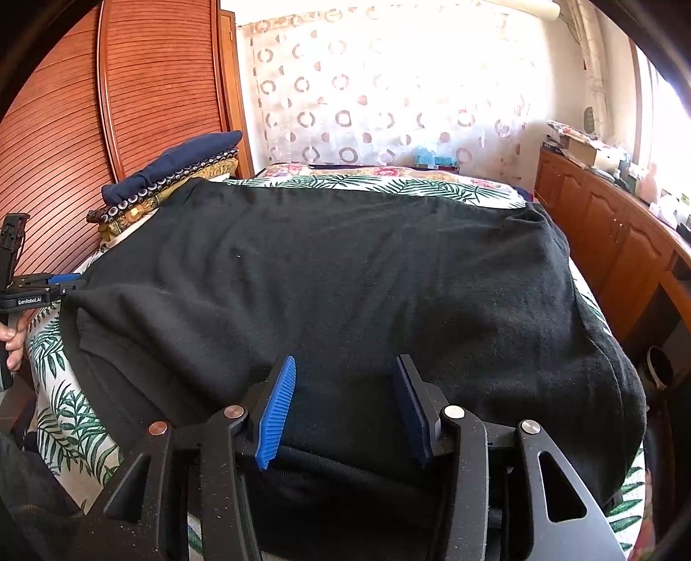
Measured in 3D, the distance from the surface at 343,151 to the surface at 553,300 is two hundred ten centimetres.
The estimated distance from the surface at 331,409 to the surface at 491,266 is fourteen centimetres.
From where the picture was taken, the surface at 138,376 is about twelve centimetres away.
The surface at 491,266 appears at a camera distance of seventeen centimetres.
